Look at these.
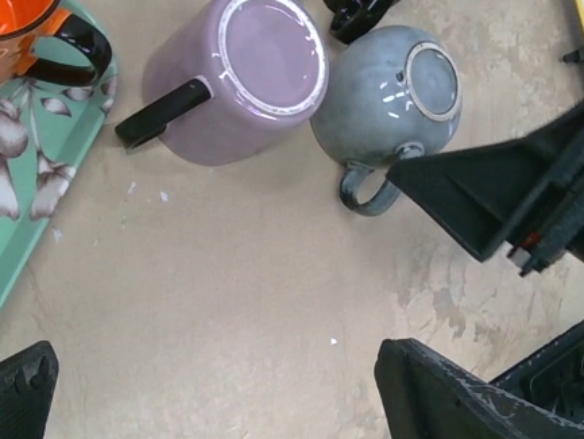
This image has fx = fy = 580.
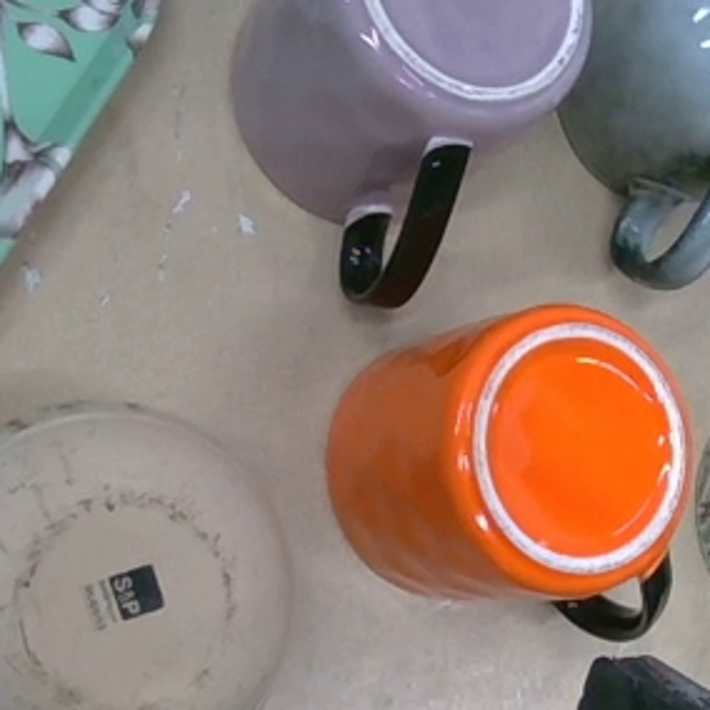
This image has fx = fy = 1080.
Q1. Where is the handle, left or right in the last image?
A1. Right

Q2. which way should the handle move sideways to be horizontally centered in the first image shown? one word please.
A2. Right

